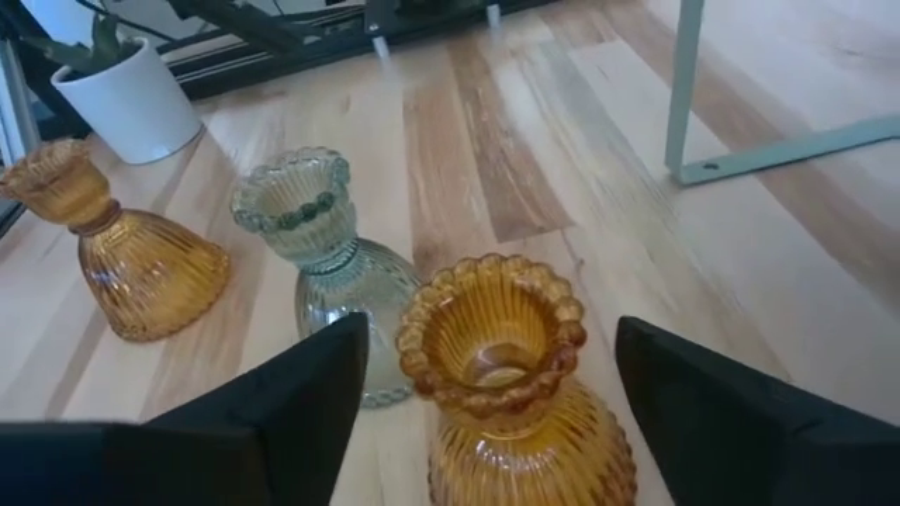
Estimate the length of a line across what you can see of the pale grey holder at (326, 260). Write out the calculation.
True span ≈ 10.2 cm
Opposite edges: (276, 157), (410, 396)
Apparent span = √((410 - 276)² + (396 - 157)²) = 274 px
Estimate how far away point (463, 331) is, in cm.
9.7
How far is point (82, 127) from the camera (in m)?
0.432
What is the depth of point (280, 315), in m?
0.227
